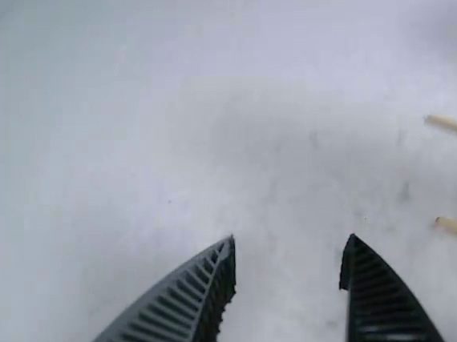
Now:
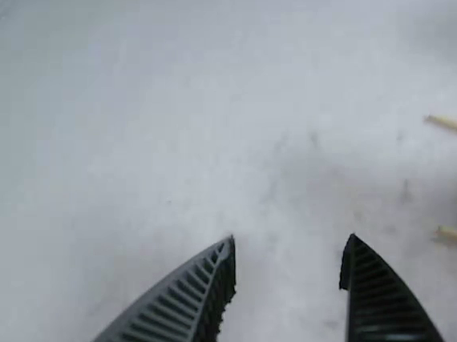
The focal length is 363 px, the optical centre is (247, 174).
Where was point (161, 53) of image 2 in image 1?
[161, 54]
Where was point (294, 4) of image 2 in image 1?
[294, 6]
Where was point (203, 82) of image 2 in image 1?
[202, 84]
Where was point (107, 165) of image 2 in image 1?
[107, 166]
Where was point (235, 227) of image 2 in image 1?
[235, 228]
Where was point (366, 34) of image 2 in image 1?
[366, 36]
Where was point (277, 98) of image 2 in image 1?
[276, 99]
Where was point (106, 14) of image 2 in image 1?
[106, 16]
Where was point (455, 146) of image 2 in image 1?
[455, 145]
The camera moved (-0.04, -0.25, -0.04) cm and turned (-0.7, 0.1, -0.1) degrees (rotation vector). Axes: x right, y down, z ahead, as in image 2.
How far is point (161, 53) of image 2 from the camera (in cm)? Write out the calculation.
Same point in image 1: (161, 54)
Lens distortion: small
With the camera's turn undone = (161, 54) rotated by (0.7, -0.1, 0.1) degrees = (160, 49)
Disparity in y = 49 - 53 = -4 px, too small to triangulate
Depth by eye: about 26.2 cm
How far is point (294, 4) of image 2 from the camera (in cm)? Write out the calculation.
Same point in image 1: (294, 6)
Lens distortion: small
With the camera's turn undone = (294, 6) rotated by (0.7, -0.1, 0.1) degrees = (294, 1)
Disparity in y = 1 - 4 = -3 px, too small to triangulate
Depth by eye: about 26.8 cm
